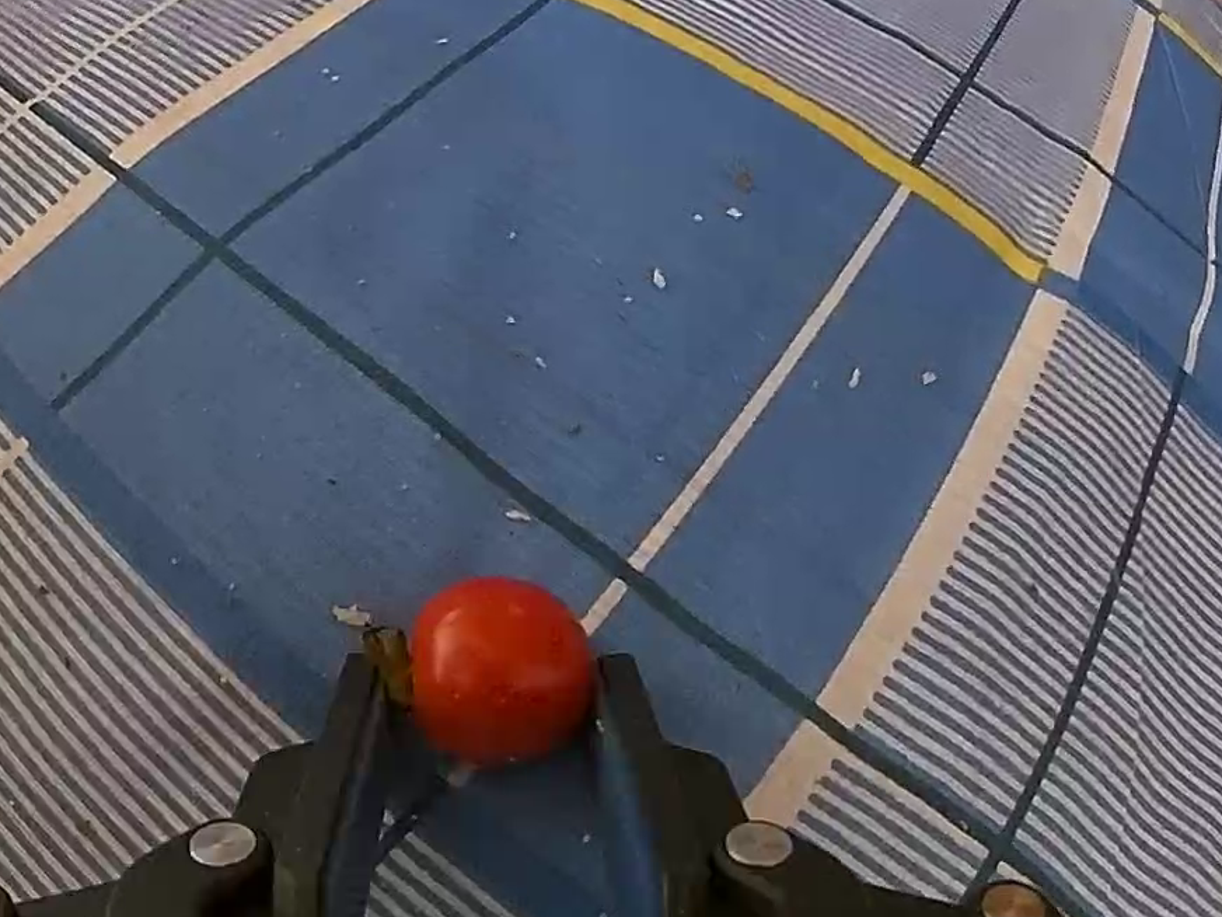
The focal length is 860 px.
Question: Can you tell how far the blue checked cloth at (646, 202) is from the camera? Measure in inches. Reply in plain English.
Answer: From where the picture was taken, the blue checked cloth at (646, 202) is about 6 inches away.

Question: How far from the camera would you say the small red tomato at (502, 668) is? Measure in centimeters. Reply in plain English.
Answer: The small red tomato at (502, 668) is at a depth of 11 centimeters.

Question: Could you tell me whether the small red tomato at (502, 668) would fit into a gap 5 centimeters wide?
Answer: Yes

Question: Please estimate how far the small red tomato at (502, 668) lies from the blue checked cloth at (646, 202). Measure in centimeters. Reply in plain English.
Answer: The vector from the small red tomato at (502, 668) to the blue checked cloth at (646, 202) has a length of 10 centimeters.

